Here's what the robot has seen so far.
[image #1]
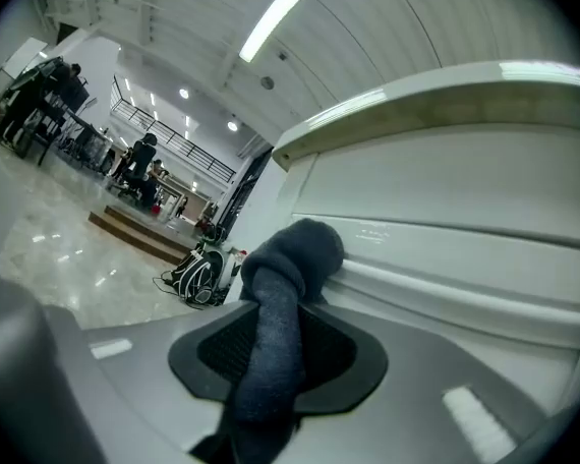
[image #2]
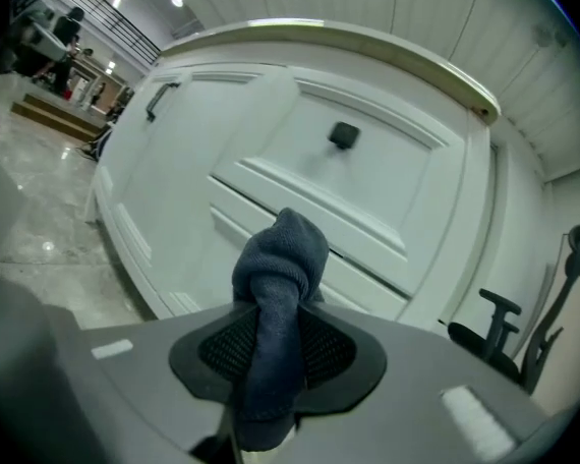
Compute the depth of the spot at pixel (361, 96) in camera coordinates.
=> about 5.7 inches
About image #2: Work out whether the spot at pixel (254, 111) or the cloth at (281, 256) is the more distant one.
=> the spot at pixel (254, 111)
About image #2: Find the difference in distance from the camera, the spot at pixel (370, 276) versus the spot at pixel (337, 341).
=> about 2.9 inches
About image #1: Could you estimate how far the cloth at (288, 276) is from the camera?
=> about 3.9 inches
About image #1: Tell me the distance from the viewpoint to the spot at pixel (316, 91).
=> about 63.3 inches
